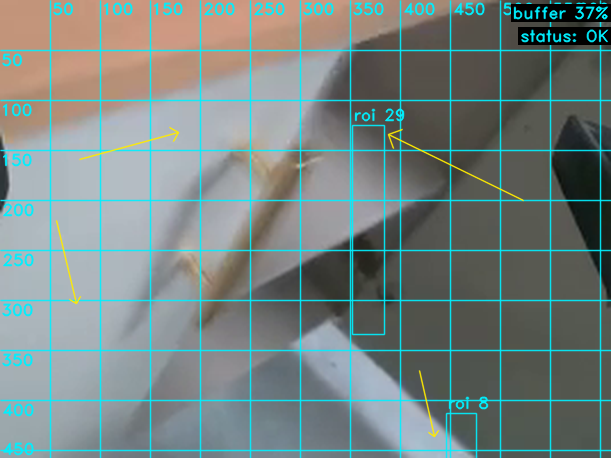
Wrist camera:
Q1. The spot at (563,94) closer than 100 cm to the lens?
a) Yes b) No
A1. a)

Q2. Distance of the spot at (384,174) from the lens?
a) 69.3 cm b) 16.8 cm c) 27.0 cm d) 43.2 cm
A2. a)

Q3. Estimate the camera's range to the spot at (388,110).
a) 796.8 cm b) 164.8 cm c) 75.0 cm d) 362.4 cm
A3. c)

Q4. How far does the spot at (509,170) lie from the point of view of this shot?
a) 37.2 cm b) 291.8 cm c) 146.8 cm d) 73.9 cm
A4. d)

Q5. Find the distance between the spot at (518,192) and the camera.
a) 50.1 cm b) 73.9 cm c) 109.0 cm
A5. b)

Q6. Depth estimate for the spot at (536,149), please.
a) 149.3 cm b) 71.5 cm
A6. b)

